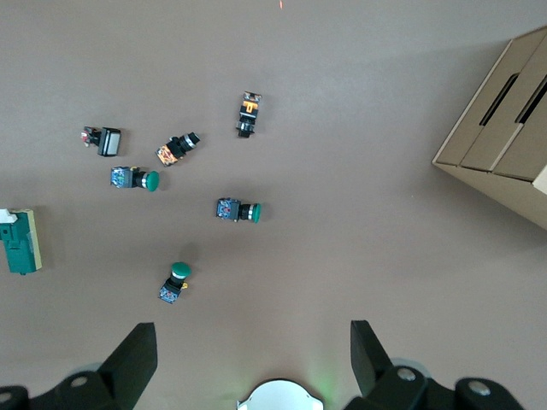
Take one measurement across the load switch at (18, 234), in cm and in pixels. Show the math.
Actual size ~ 12.5 cm
Opposite edges: (14, 210), (25, 274)
Apparent size = sqrt((25 - 14)**2 + (274 - 210)**2) = 65 px
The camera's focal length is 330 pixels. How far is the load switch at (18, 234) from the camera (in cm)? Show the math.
Distance = focal length * actual size / apparent size = 330 * 12.5 / 65 = 63.5 cm
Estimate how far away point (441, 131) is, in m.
0.596
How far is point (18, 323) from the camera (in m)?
0.693
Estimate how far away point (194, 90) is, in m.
0.586
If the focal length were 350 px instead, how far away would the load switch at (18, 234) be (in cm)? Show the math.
Distance = focal length * actual size / apparent size = 350 * 12.5 / 65 = 67.3 cm
